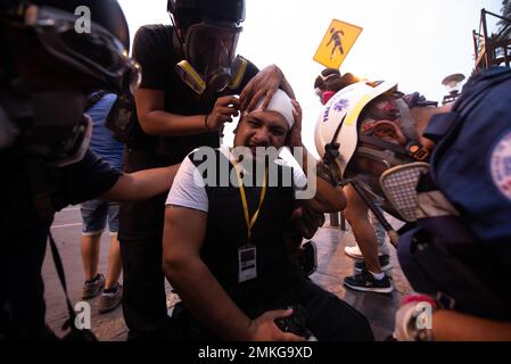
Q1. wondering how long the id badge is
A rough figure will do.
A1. 11 cm

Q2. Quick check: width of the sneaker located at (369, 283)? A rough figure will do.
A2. 10 cm

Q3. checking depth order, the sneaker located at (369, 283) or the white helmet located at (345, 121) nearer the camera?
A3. The white helmet

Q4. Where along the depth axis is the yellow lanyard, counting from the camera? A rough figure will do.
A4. 95 cm

